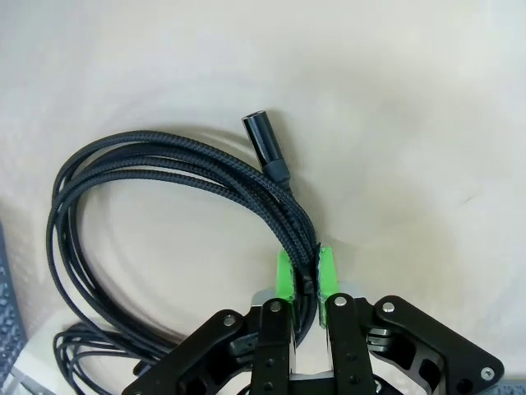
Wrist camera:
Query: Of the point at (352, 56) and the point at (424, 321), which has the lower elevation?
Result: It's the point at (352, 56).
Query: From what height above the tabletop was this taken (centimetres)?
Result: The camera is at 14.0 cm.
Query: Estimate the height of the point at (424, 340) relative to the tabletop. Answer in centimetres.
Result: It's 8.0 cm up.
